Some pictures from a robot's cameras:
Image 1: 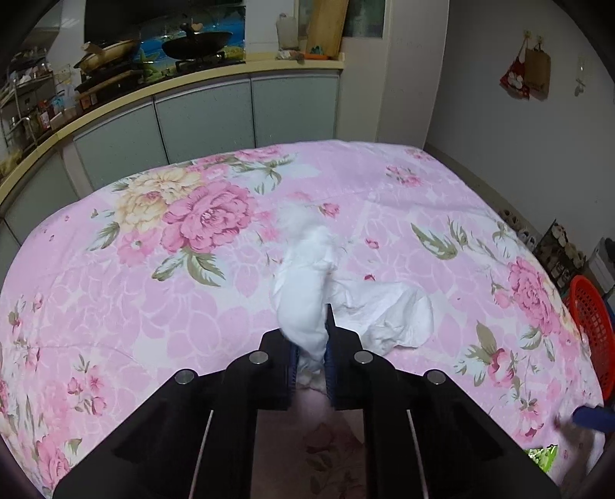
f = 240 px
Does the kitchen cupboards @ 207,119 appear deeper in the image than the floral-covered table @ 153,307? yep
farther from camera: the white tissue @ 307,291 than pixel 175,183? nope
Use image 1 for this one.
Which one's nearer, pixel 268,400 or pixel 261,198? pixel 268,400
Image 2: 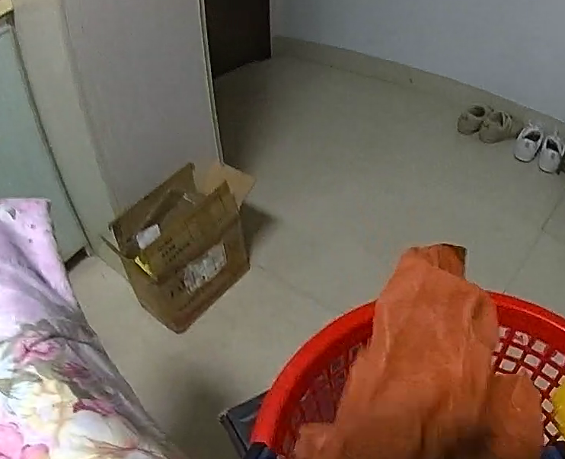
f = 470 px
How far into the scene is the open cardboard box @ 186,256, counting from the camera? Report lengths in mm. 991 millimeters
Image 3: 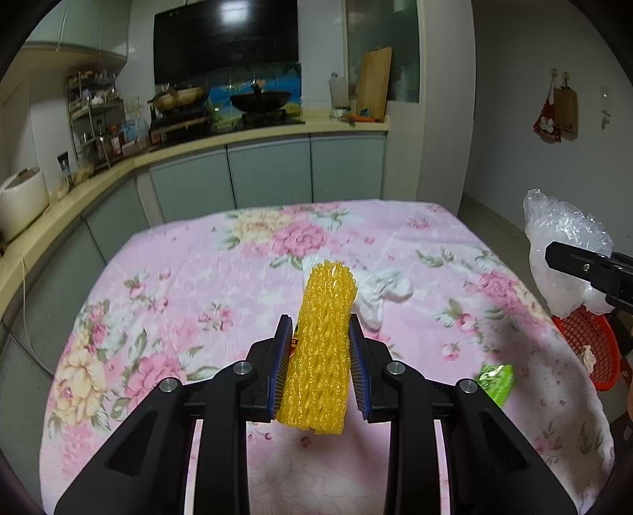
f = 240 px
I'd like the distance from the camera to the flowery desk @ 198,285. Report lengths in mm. 280 millimeters
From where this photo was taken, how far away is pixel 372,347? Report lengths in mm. 88 millimeters
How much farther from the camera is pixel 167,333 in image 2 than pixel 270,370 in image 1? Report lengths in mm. 997 millimeters
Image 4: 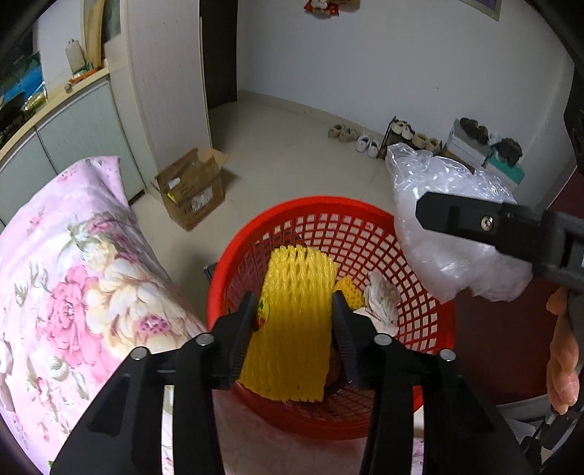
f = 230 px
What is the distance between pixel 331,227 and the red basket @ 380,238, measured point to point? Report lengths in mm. 53 millimeters
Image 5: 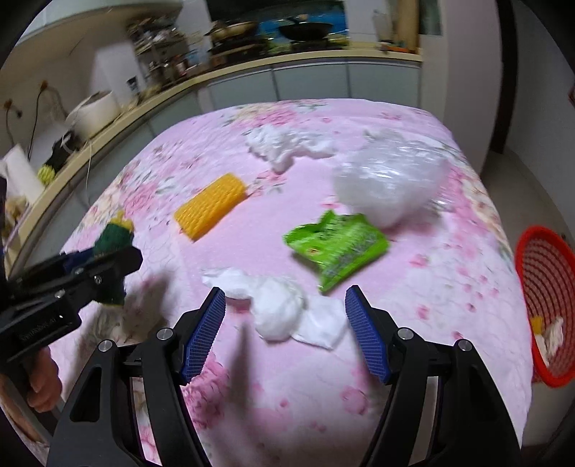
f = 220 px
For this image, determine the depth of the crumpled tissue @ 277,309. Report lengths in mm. 123 millimeters
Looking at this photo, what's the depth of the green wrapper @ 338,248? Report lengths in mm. 140 millimeters
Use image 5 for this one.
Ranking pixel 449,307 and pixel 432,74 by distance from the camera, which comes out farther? pixel 432,74
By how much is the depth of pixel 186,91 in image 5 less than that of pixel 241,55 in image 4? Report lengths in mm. 648 millimeters
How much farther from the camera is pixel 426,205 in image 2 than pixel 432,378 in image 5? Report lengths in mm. 1227 millimeters
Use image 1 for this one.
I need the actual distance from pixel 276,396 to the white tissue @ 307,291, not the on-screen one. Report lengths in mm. 42 millimeters
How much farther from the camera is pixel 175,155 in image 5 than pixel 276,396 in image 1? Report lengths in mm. 288 millimeters
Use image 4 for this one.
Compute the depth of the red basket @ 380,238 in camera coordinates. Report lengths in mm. 221 millimeters
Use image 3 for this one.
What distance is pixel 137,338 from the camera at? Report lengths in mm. 210 millimeters
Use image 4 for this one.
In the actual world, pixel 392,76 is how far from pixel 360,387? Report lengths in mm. 1750 millimeters
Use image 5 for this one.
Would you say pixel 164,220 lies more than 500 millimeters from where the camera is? nope
